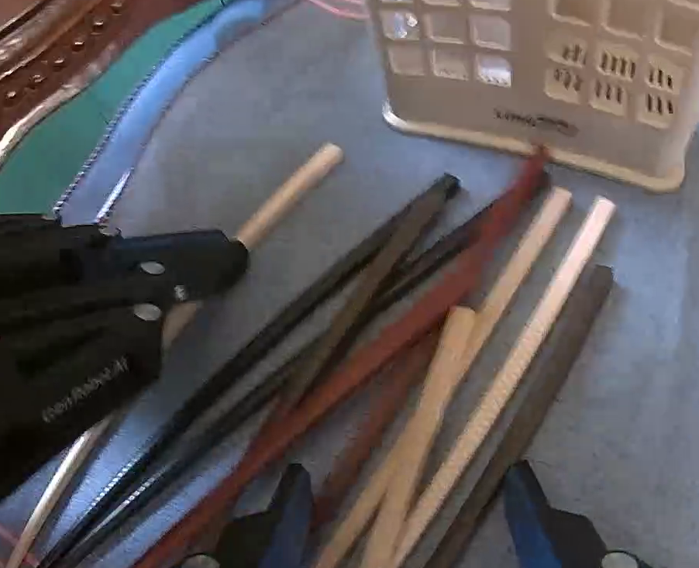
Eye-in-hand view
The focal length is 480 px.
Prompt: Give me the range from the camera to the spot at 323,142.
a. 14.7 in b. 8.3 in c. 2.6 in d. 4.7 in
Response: b

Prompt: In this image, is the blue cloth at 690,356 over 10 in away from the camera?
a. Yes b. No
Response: b

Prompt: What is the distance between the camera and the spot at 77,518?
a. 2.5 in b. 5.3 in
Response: b

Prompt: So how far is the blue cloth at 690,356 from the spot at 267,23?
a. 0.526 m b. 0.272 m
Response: b

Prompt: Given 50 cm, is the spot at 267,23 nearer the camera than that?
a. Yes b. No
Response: a

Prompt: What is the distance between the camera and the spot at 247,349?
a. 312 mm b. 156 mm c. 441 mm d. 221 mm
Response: b

